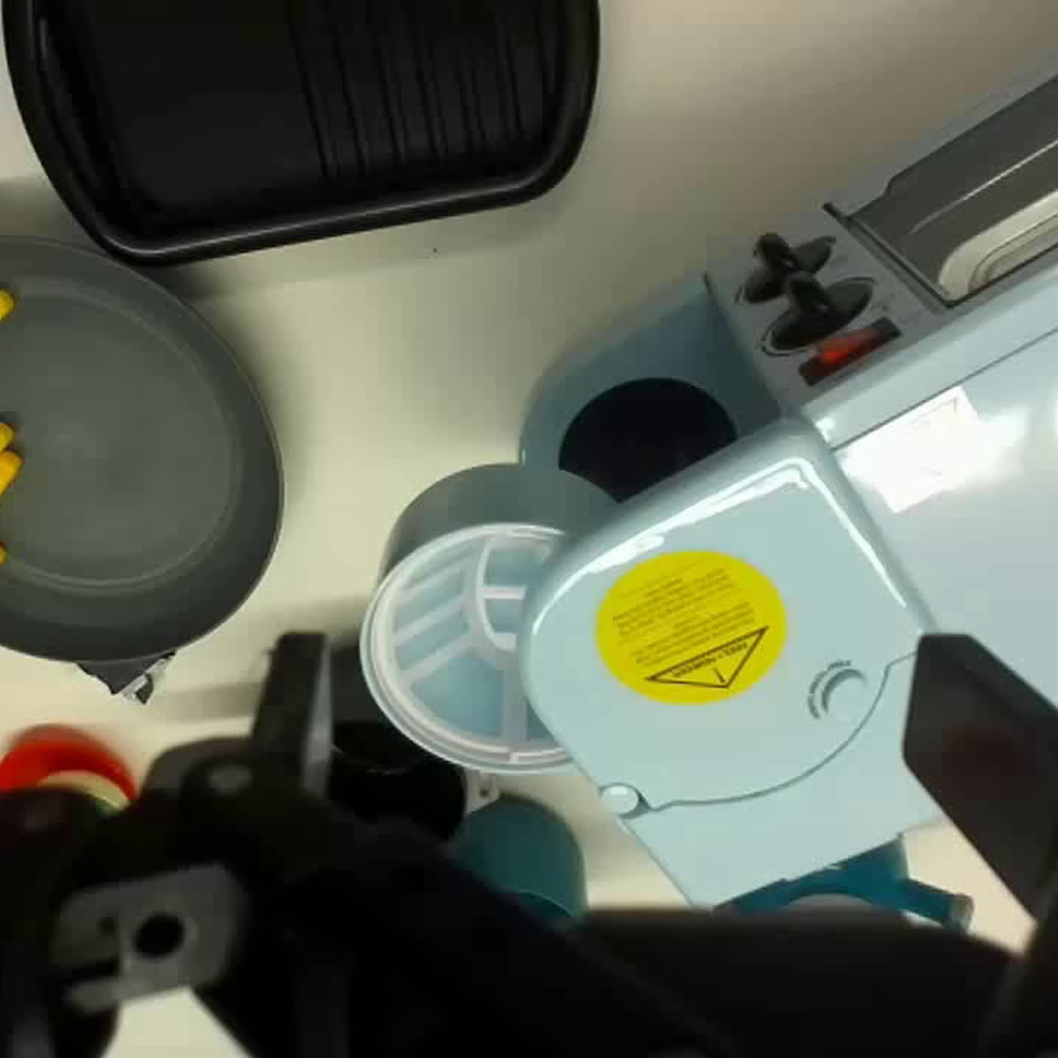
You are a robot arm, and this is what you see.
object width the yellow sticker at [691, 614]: 6 cm
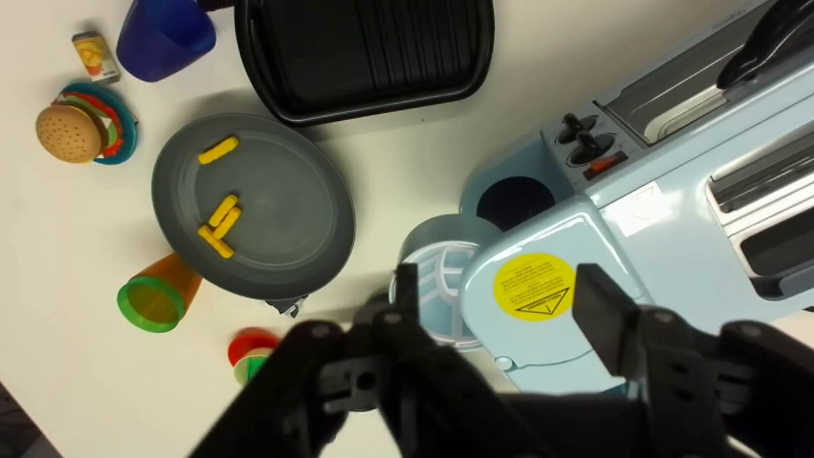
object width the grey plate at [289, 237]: 26 cm
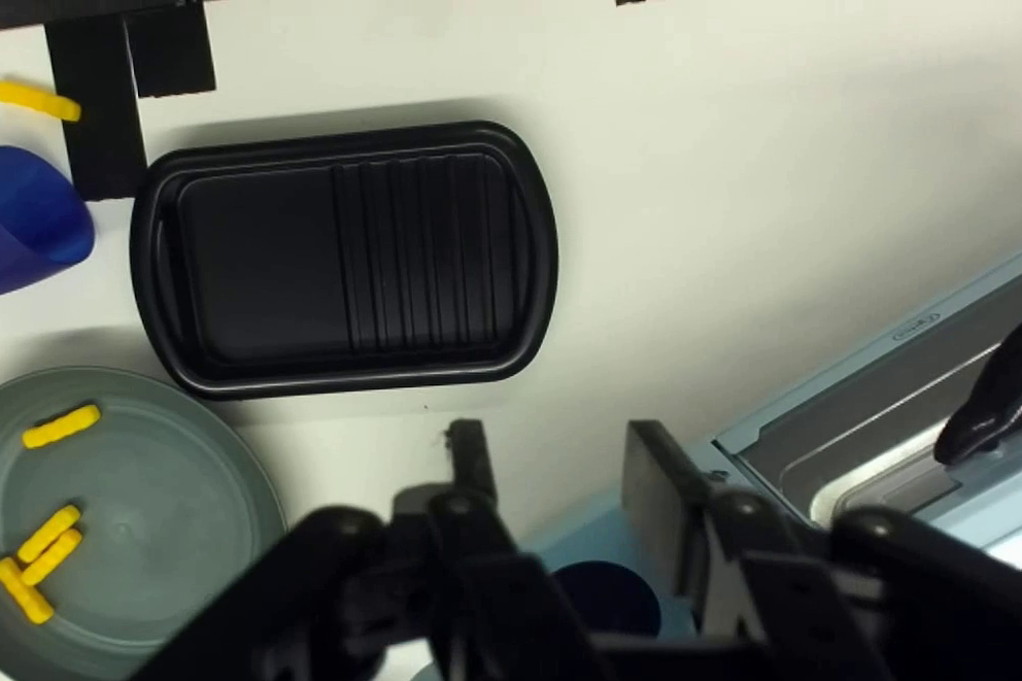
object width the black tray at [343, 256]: 16 cm
